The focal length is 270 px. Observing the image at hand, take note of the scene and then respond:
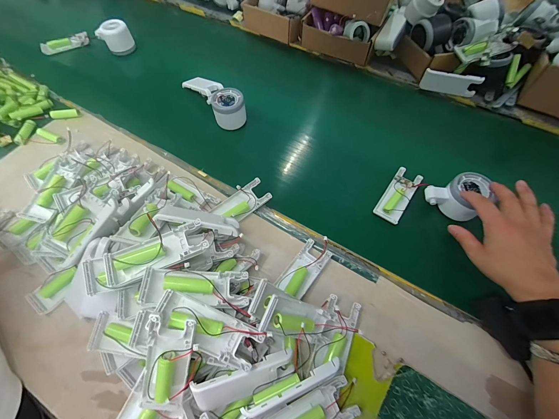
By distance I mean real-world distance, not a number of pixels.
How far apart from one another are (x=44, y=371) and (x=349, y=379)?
1.178ft

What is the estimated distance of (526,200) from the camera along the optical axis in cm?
32.3

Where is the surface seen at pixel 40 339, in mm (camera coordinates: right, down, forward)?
(-297, 162, 332)

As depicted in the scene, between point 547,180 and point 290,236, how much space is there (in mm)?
570

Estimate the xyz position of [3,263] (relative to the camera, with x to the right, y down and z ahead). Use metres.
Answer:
(-0.387, 0.076, 0.373)

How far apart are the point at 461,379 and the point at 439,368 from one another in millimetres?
24

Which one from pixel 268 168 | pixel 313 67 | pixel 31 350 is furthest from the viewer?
pixel 268 168

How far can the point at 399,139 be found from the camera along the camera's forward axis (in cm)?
64.6

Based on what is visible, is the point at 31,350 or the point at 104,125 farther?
the point at 104,125

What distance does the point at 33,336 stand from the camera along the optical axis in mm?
333

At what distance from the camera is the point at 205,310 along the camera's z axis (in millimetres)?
262

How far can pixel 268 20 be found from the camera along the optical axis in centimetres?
64.2

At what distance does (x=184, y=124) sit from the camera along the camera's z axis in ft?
3.560

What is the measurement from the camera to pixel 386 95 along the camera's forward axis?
626 mm

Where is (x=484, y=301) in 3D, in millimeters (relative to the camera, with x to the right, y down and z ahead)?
(254, 114, 330)

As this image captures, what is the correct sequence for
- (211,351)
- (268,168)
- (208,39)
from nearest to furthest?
(211,351), (208,39), (268,168)

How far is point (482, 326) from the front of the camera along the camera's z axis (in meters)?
0.328

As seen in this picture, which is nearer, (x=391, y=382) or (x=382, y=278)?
(x=391, y=382)

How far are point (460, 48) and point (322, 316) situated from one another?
0.566 meters

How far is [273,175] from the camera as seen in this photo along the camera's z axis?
3.745 ft

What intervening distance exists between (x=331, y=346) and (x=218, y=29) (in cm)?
87.8

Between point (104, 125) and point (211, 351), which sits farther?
point (104, 125)

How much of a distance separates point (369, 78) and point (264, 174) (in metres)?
0.612
